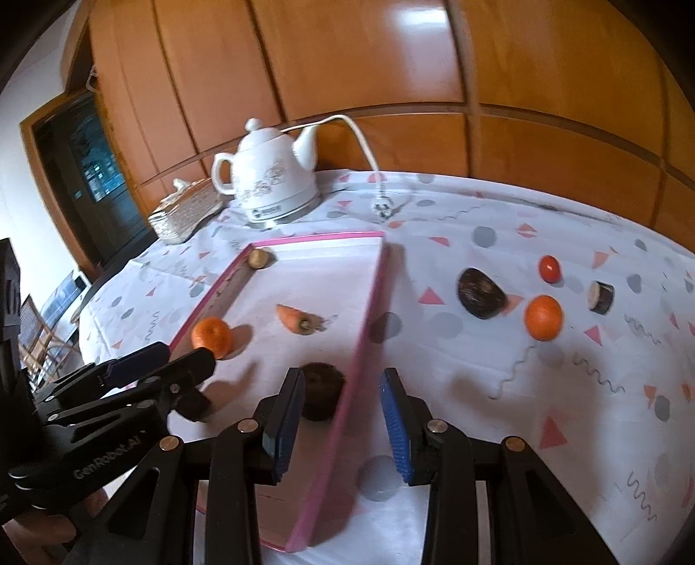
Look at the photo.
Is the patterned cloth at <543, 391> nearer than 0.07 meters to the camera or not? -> nope
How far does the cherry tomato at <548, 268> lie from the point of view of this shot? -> 0.226 meters or so.
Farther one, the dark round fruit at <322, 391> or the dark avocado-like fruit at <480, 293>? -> The dark avocado-like fruit.
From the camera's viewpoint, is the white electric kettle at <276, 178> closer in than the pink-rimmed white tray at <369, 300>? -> nope
